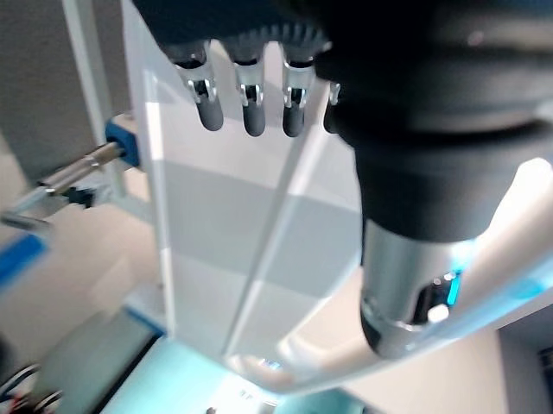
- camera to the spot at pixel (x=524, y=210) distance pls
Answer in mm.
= 167
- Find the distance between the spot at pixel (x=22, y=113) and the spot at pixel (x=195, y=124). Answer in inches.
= 21.0
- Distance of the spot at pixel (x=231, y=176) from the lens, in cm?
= 21.1
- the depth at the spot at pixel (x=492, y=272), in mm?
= 176
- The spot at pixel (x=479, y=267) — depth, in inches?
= 7.2
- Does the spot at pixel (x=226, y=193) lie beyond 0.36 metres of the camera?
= no
